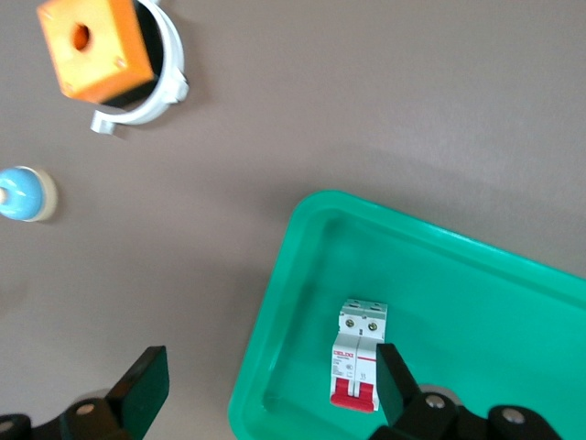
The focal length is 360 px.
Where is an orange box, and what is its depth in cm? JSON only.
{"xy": [94, 38], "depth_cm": 29.1}
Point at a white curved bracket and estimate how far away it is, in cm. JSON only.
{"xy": [171, 89], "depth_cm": 33.2}
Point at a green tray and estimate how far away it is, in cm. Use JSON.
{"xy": [487, 323], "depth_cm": 29.0}
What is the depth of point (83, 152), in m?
0.39
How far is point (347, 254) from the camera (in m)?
0.32
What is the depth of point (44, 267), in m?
0.43
